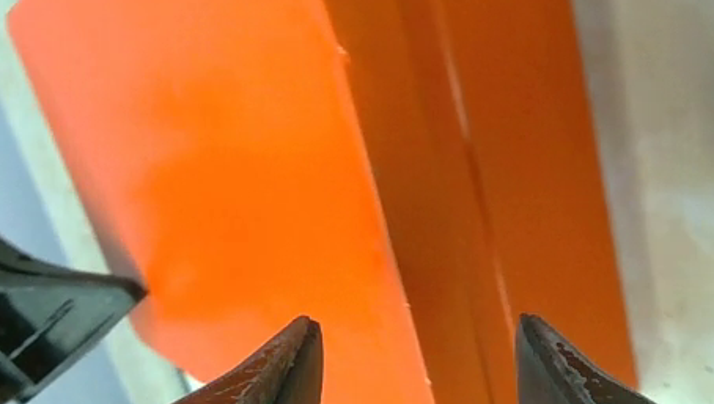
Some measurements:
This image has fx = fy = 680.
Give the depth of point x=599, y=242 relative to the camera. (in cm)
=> Around 18.6 centimetres.
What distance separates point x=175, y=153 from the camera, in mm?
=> About 261 millimetres.
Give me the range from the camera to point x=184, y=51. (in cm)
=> Roughly 22.0 centimetres from the viewpoint.
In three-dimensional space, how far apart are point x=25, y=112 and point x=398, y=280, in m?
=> Best guess: 0.695 metres.
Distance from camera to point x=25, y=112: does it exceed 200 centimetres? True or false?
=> False
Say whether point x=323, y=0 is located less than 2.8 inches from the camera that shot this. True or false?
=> False
